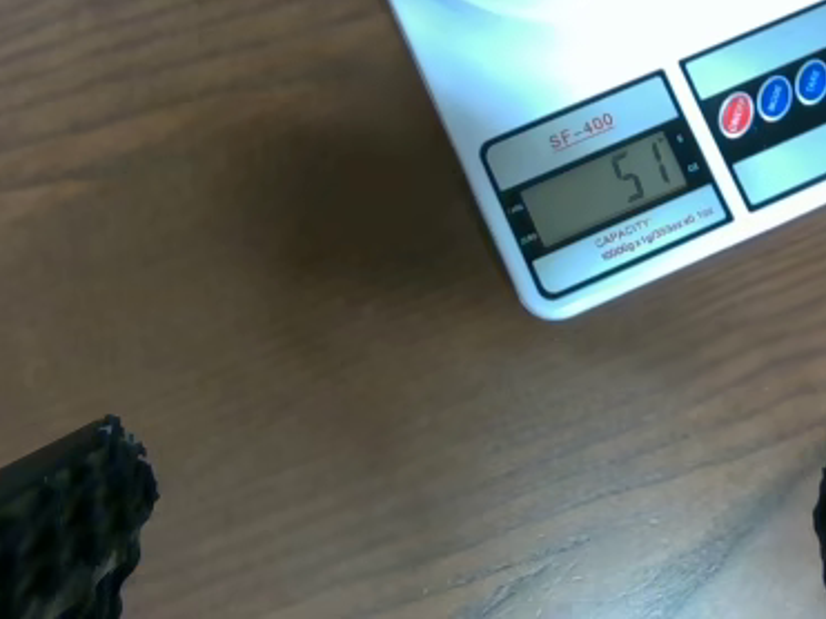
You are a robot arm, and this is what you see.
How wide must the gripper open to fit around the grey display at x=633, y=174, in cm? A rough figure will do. About 2 cm.
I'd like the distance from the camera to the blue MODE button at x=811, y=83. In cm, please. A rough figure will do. About 24 cm.
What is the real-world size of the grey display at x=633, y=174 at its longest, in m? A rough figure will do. About 0.05 m.
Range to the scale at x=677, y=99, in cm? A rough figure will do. About 24 cm.
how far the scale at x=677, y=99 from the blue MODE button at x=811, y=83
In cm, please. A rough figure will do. About 5 cm.
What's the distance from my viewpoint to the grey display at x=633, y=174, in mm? About 234 mm.
